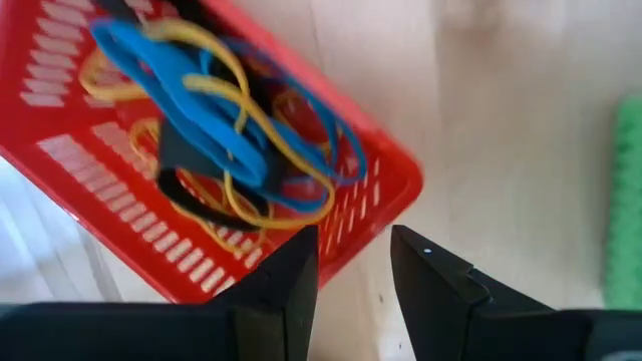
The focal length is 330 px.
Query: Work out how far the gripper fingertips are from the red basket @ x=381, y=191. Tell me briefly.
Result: Estimated at 19 mm.
